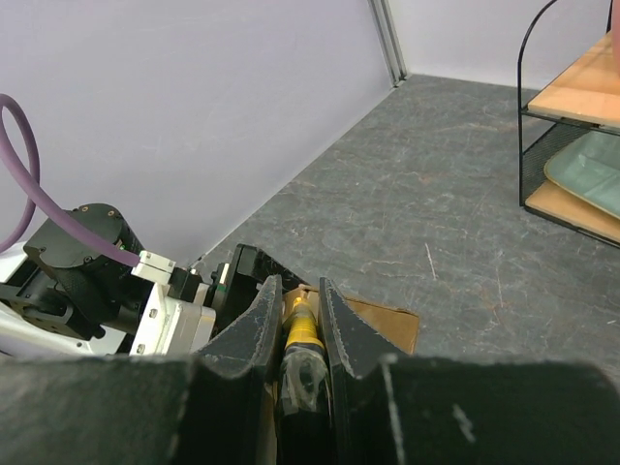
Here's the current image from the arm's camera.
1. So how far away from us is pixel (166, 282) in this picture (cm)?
21.0 cm
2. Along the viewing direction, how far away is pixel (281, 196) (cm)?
78.2 cm
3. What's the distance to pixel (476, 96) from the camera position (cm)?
72.6 cm
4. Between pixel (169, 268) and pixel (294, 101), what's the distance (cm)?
68.3 cm
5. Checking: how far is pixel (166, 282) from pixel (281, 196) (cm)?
58.2 cm
